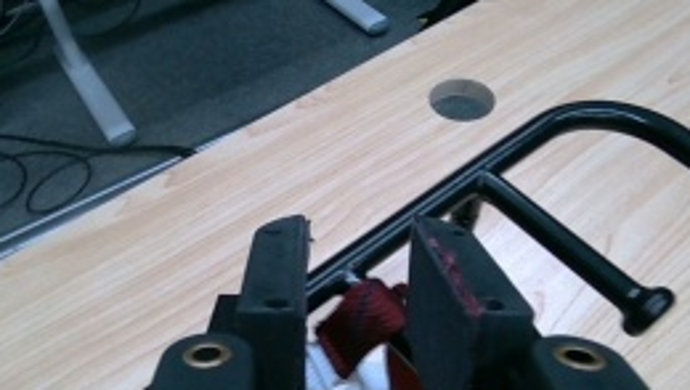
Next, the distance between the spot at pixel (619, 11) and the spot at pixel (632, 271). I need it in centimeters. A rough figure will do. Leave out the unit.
27
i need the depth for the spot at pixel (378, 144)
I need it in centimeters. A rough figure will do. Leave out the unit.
42
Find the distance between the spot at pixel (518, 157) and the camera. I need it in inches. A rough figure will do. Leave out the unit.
6
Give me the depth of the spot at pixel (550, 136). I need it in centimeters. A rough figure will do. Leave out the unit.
16
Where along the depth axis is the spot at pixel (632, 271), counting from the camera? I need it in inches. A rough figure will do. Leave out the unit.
14
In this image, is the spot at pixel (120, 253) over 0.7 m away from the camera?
No
